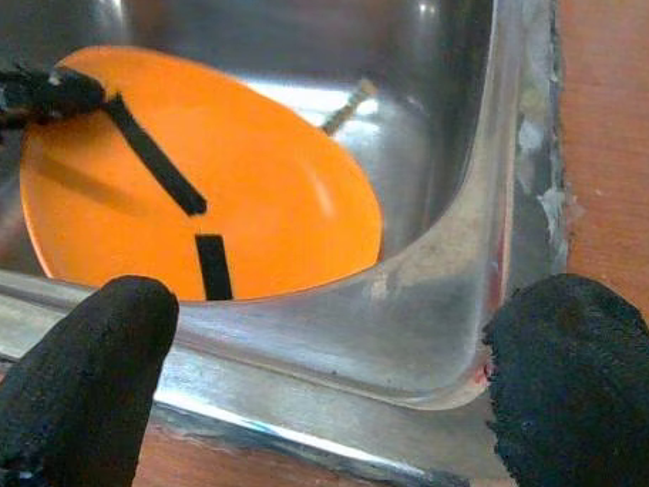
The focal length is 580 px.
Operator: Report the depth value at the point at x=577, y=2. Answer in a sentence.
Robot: The camera is separated from the point at x=577, y=2 by 34.4 centimeters.
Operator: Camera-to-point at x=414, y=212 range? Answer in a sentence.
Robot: The point at x=414, y=212 has a depth from the camera of 41.4 centimeters.
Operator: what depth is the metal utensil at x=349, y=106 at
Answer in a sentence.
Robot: Seen from the camera, the metal utensil at x=349, y=106 lies at a depth of 49.3 centimeters.
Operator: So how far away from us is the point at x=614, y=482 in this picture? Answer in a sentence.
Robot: The range from the camera to the point at x=614, y=482 is 7.1 centimeters.
